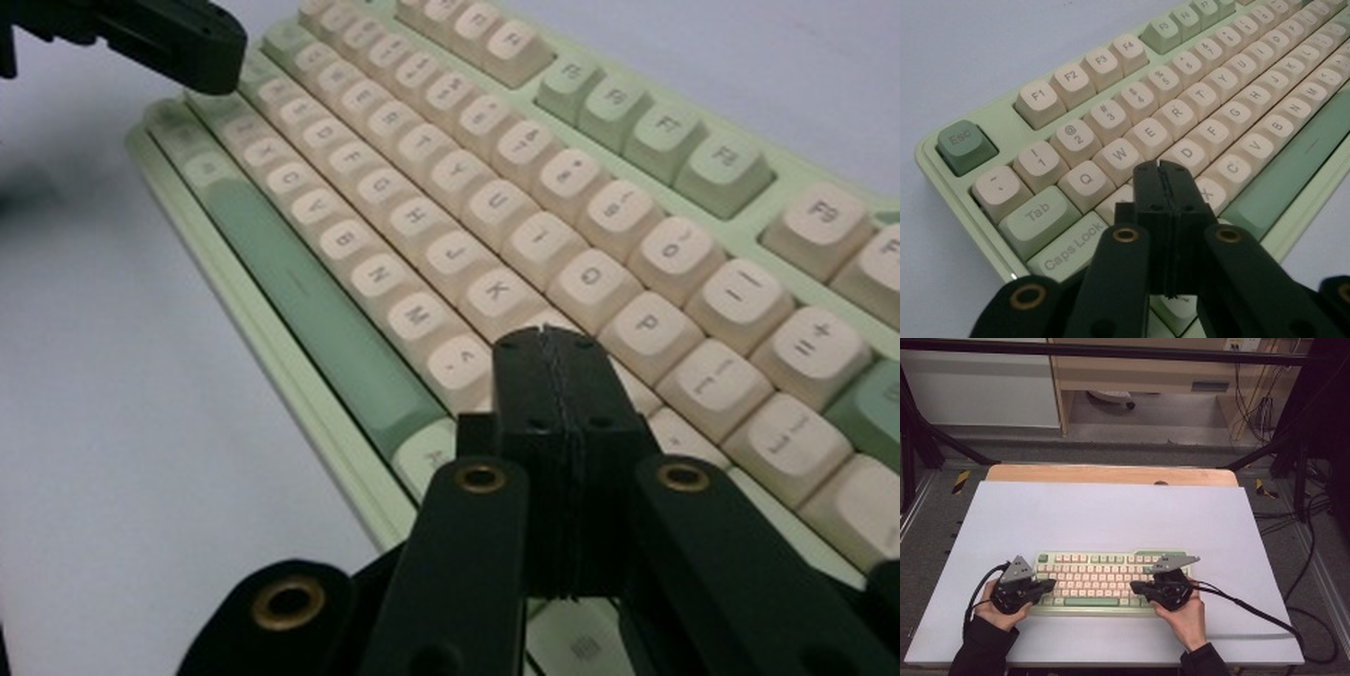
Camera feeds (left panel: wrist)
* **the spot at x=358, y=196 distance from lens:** 18.7 centimeters
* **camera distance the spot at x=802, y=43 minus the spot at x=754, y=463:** 10.3 centimeters
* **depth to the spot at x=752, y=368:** 12.4 centimeters
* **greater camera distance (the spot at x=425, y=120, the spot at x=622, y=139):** the spot at x=425, y=120
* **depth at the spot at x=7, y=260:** 26.2 centimeters
